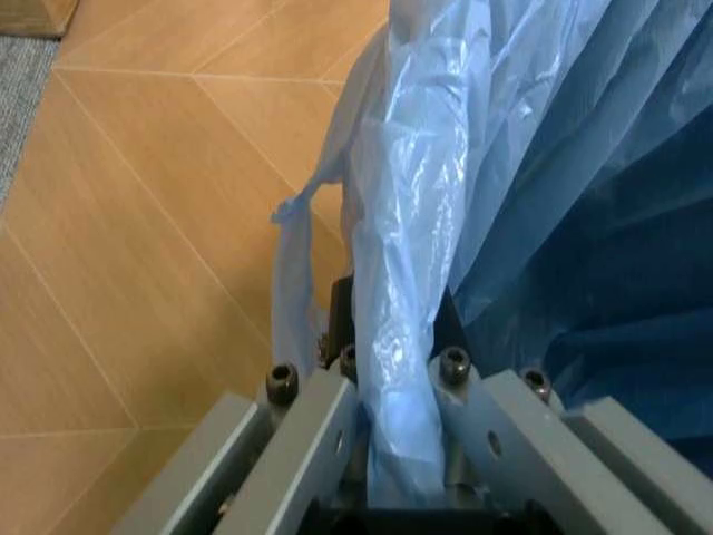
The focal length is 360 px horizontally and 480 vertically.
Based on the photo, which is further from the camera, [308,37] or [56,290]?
[308,37]

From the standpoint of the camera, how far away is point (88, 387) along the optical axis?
1.223 ft

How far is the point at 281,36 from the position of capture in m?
0.613

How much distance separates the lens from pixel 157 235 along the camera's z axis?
44.7 cm

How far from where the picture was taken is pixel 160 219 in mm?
458

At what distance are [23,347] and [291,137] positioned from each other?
365 millimetres

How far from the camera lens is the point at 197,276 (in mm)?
430

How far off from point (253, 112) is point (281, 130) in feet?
0.166

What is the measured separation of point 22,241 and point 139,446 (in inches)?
9.82

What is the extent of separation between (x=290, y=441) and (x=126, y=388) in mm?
382

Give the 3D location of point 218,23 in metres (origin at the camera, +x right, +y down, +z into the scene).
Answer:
(-0.223, -0.309, 0.605)

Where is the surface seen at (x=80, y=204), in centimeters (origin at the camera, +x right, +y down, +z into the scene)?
(-34.2, -6.1, 45.4)

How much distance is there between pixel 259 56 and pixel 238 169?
182 millimetres

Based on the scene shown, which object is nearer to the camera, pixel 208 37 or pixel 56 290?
pixel 56 290

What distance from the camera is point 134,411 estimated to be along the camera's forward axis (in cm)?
36.9

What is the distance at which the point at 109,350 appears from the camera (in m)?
0.388

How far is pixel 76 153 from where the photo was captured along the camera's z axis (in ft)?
1.587

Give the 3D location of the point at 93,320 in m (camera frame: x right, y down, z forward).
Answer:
(-0.287, 0.042, 0.399)

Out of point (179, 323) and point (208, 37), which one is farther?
point (208, 37)

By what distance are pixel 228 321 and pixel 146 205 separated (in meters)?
0.171

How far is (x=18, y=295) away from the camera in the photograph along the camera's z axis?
0.403 m
